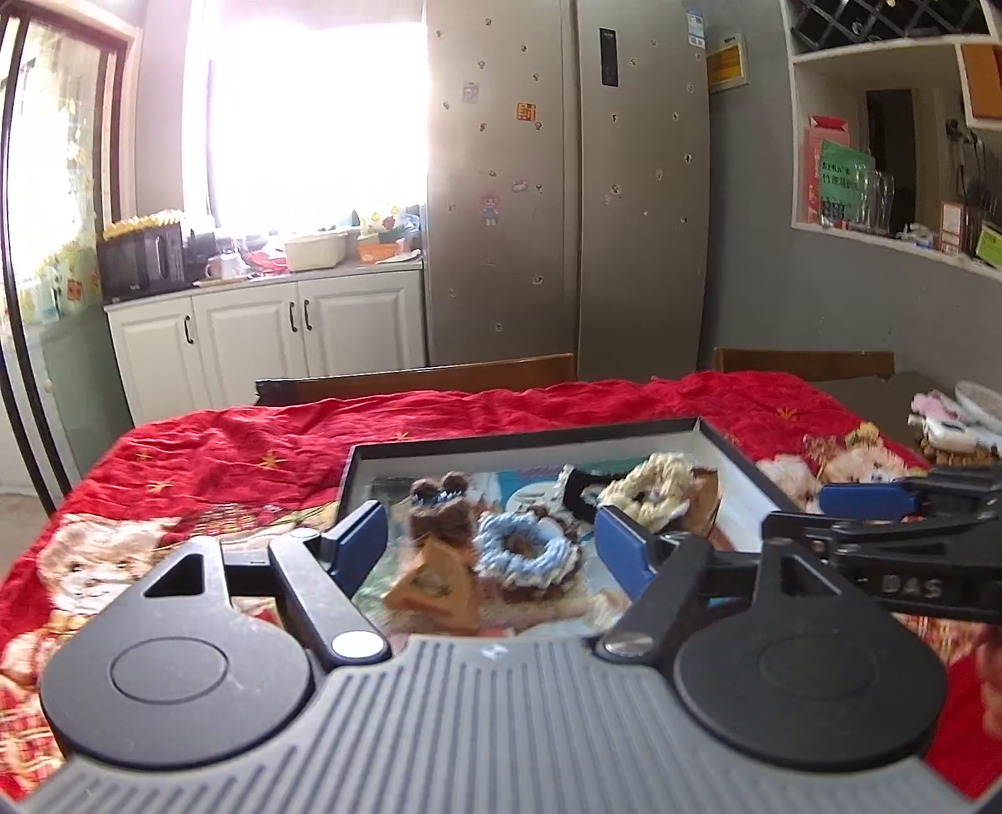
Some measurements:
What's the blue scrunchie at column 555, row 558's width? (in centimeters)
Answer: 6.2 cm
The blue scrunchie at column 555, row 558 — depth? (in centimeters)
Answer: I'd estimate 26.1 cm.
